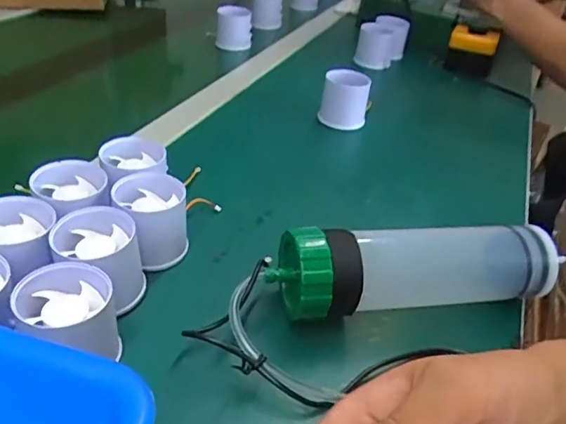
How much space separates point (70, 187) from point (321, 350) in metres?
0.22

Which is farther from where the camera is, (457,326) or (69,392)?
(457,326)

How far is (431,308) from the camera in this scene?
37.5cm

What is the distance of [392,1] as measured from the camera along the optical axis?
3.202ft

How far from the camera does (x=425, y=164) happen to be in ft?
2.98

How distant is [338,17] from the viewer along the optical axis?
1.03 meters

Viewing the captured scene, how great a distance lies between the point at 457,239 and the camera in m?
0.37

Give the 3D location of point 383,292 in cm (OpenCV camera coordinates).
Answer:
(6.9, 5.5, 37.0)

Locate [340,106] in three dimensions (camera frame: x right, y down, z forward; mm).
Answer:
(66, -121, 616)

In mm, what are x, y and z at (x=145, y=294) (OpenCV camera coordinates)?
(-94, 56, 369)

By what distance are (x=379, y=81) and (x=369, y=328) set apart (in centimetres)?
54.8

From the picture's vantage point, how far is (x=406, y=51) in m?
0.81

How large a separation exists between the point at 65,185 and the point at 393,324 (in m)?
0.26

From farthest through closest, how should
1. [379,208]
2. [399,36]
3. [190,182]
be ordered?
1. [379,208]
2. [399,36]
3. [190,182]

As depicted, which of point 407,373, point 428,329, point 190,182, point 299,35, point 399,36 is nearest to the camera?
point 407,373

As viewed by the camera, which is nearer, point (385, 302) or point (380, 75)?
point (385, 302)

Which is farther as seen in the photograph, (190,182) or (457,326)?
(190,182)

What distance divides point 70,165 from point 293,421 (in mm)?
245

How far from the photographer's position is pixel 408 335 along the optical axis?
0.36 m

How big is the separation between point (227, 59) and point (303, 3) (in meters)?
0.28

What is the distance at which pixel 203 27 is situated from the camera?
58.69 inches

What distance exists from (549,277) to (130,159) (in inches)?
13.02

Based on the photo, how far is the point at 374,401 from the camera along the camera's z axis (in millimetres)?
194
